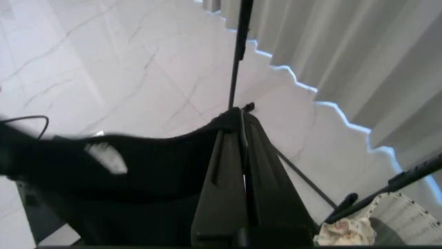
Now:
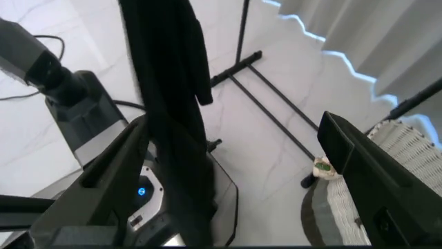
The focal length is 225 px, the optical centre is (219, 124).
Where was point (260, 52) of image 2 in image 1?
[252, 104]
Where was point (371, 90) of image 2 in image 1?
[367, 141]
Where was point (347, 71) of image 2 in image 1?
[340, 121]
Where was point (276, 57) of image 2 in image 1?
[269, 108]
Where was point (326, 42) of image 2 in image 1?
[318, 93]
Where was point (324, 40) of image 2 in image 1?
[316, 91]
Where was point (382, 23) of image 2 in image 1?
[371, 79]
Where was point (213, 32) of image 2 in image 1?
[205, 84]
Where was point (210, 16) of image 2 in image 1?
[204, 68]
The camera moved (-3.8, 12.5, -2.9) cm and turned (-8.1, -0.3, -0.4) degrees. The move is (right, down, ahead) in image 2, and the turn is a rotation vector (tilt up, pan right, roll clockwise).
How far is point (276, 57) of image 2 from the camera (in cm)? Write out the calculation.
Same point in image 1: (269, 108)
Lens distortion: small
With the camera's turn undone = (269, 108) rotated by (8.1, 0.3, 0.4) degrees = (271, 76)
Parallax in y = 76 − 57 = 19 px
Pixels from centre = 76 − 124 = -48 px
Depth = (focal length × move down − pixels from centre × move ahead) / parallax = (225 × 12.5 − (-48) × (-2.9)) / 19 = (2812.5 − 139.2) / 19 = 2673.3 / 19 = 140.7 cm
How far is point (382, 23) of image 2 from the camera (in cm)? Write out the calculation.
Same point in image 1: (371, 79)
Lens distortion: small
With the camera's turn undone = (371, 79) rotated by (8.1, 0.3, 0.4) degrees = (379, 46)
Parallax in y = 46 − 23 = 23 px
Pixels from centre = 46 − 124 = -78 px
Depth = (focal length × move down − pixels from centre × move ahead) / parallax = (225 × 12.5 − (-78) × (-2.9)) / 23 = (2812.5 − 226.2) / 23 = 2586.3 / 23 = 112.4 cm
